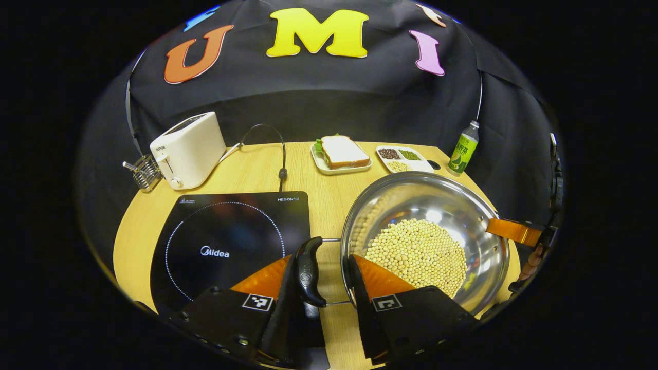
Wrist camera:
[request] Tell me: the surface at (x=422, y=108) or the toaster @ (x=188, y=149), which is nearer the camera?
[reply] the toaster @ (x=188, y=149)
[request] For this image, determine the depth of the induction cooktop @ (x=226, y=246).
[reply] 16.9 centimeters
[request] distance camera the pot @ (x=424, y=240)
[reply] 19.1 centimeters
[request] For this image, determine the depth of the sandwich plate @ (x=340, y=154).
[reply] 38.1 centimeters
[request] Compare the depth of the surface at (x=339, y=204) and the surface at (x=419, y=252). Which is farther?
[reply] the surface at (x=339, y=204)
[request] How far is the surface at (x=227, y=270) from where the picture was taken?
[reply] 14.3 centimeters
